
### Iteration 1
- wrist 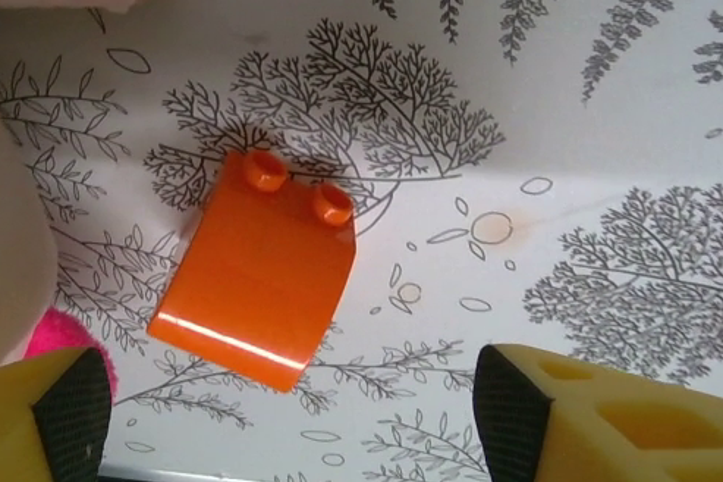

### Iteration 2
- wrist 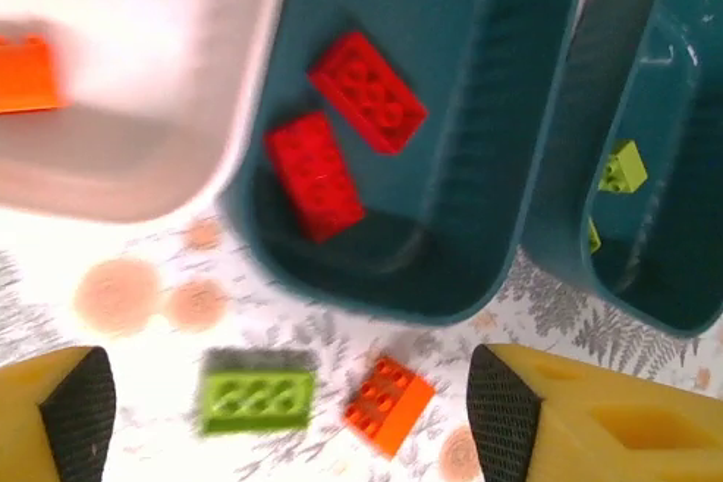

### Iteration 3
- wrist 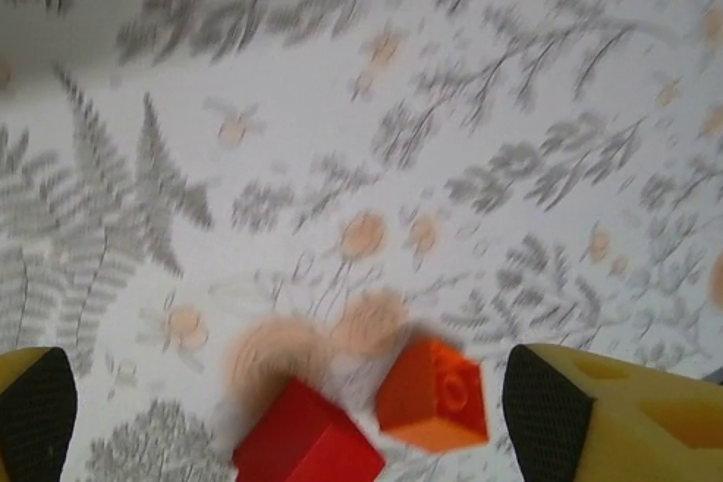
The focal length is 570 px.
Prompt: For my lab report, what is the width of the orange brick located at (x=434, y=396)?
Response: 4.1 cm.

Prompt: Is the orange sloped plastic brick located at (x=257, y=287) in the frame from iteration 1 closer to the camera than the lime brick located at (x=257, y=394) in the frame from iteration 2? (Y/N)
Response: Y.

